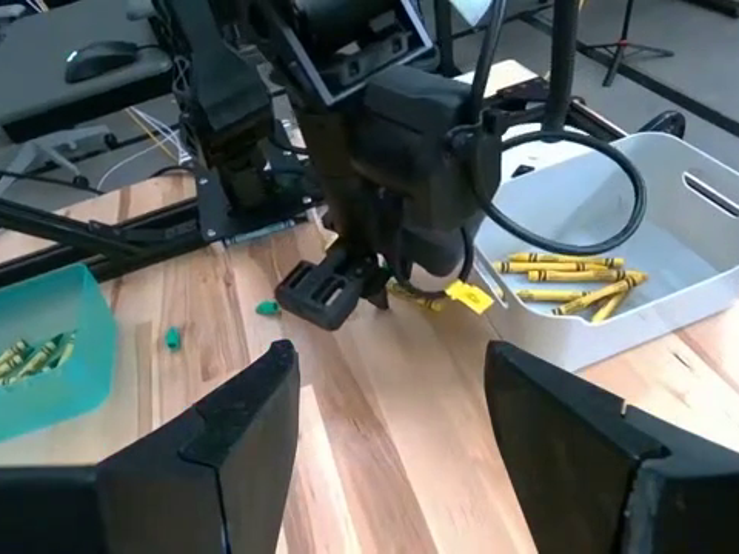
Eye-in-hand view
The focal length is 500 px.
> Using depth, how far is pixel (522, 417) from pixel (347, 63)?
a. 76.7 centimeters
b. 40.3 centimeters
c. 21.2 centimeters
c
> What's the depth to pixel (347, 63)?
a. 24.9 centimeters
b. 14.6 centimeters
a
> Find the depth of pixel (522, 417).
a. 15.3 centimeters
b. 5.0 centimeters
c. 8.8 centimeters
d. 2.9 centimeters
c
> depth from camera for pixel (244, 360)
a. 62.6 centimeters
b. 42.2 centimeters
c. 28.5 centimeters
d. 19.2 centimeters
b
